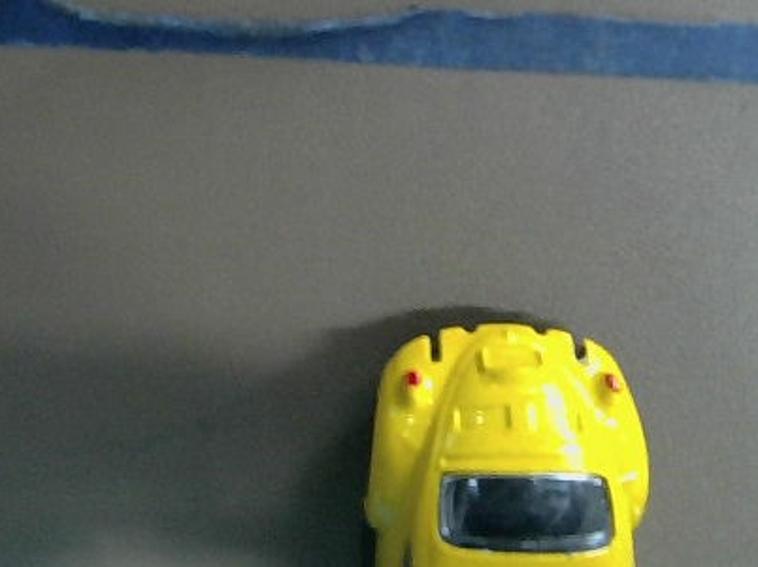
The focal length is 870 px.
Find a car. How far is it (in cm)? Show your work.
Location: (510, 466)
Edge pixels: (364, 506), (641, 512)
Span in pixels = sqrt((641 - 364)**2 + (512 - 506)**2) = 277 px
Real span ~ 4.5 cm
Depth = focal length * real span / span in pixels = 870 * 4.5 / 277 = 14.1 cm
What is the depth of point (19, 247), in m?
0.154
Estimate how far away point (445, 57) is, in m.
0.147
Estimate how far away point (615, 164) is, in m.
0.151
